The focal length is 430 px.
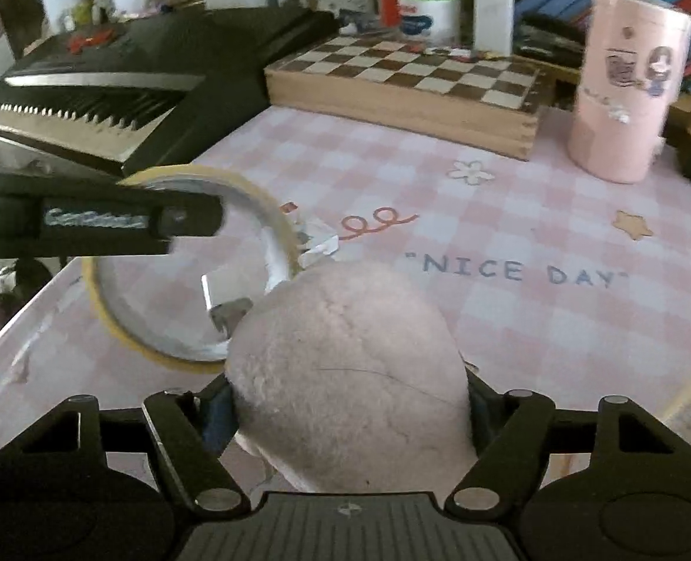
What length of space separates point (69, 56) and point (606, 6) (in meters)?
0.897

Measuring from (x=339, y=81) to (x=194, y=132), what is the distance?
0.501ft

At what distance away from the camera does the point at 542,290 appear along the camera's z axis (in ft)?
0.837

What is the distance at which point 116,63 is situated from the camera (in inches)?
22.11

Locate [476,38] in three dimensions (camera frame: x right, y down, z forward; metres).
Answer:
(0.148, -0.272, 0.426)

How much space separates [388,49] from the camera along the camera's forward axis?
445 mm

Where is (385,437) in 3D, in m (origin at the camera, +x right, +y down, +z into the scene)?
(0.009, 0.036, 0.097)

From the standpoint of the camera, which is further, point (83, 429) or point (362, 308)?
point (362, 308)

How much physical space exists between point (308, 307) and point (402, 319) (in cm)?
2.4

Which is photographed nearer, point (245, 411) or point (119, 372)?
point (245, 411)

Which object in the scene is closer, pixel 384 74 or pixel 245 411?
pixel 245 411

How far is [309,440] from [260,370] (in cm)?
2.2

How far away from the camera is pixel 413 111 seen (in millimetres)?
375

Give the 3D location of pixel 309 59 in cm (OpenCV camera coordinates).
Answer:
(-3.9, -24.0, 43.6)

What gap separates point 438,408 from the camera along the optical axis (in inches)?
3.97

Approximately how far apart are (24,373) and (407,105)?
1.248 ft

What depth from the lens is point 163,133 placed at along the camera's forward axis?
40.6cm

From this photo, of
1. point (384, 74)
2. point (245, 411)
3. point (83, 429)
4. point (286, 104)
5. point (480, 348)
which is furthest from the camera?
point (286, 104)

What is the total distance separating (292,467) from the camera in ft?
0.332

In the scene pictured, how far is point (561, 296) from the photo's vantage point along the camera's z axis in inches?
9.85

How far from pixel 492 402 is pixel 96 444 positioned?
0.281 feet

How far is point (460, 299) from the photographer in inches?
10.10

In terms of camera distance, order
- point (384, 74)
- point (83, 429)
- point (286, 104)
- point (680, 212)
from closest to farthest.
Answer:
1. point (83, 429)
2. point (680, 212)
3. point (384, 74)
4. point (286, 104)
